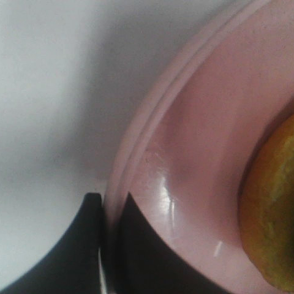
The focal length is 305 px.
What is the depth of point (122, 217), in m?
0.096
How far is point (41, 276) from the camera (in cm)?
6.5
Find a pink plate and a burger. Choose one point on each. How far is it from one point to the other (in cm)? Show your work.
Pink plate: pixel (196, 122), depth ≈ 12.2 cm
Burger: pixel (276, 209), depth ≈ 12.9 cm
Difference in the image plane ≈ 5.0 cm
Depth difference = 12.9 - 12.2 = 0.7 cm
Straight-line distance = sqrt(difference in the image plane^2 + depth difference^2) = sqrt(5.0^2 + 0.7^2) = 5.0 cm
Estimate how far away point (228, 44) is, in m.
0.115
